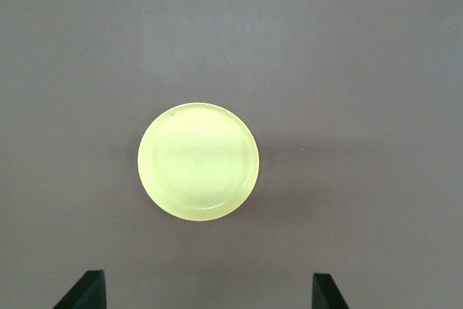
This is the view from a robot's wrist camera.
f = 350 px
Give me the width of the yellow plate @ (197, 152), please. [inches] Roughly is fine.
7in
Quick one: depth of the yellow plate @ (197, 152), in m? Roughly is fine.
0.55m
